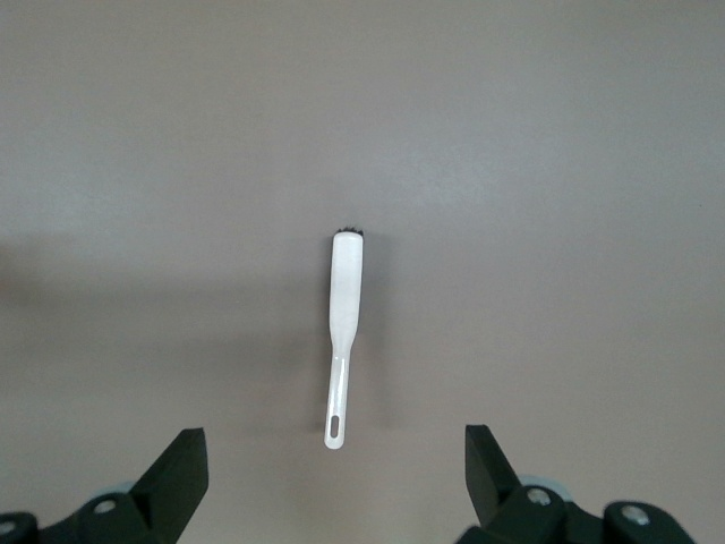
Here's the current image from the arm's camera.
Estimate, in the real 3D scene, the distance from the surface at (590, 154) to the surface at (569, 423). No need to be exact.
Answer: 379 millimeters.
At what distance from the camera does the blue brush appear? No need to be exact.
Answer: No blue brush in view.
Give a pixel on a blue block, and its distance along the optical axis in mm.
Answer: Not visible.
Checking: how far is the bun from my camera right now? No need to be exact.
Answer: Can't see any bun.
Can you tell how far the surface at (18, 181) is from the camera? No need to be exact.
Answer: 607 millimeters.
